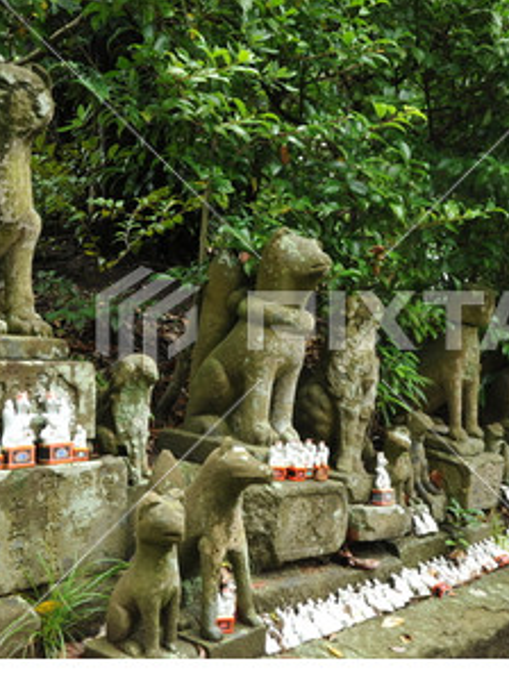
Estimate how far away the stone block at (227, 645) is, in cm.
266.0
